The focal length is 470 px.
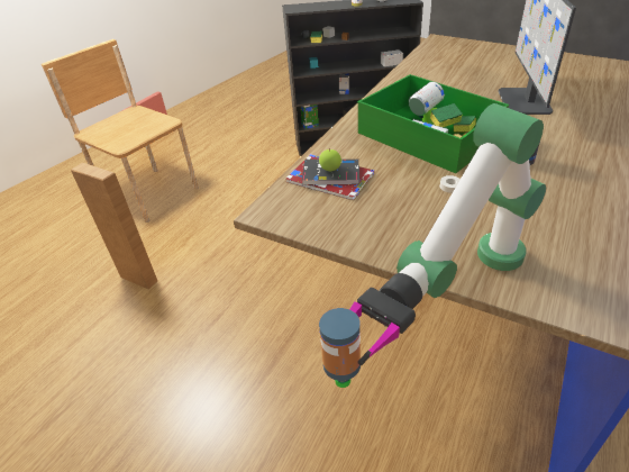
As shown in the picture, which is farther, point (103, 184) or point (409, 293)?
point (103, 184)

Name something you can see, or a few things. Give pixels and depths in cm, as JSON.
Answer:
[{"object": "sponge", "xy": [446, 116], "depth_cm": 153.4}, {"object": "bottle", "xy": [340, 345], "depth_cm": 76.8}, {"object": "monitor", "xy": [540, 46], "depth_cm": 158.9}]

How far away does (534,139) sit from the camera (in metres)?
0.84

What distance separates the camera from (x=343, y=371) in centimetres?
81.0

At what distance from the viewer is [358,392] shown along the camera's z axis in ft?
6.19

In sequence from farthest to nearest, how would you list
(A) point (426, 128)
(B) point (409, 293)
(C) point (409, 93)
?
1. (C) point (409, 93)
2. (A) point (426, 128)
3. (B) point (409, 293)

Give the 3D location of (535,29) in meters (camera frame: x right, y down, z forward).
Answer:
(0.802, -0.749, 1.651)

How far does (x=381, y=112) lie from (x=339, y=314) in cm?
92.2

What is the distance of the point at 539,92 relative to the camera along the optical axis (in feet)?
5.23

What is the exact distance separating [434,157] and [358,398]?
992 mm

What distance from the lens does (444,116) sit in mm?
1535

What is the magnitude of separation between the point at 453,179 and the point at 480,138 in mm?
532

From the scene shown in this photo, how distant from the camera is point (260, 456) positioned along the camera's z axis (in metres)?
1.73

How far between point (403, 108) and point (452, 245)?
997mm

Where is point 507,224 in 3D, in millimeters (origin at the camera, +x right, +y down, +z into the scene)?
(441, -27, 1051)

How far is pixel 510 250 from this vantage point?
3.604 ft

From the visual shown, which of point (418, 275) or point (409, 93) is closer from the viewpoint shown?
point (418, 275)

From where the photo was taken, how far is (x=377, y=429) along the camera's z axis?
5.795 feet
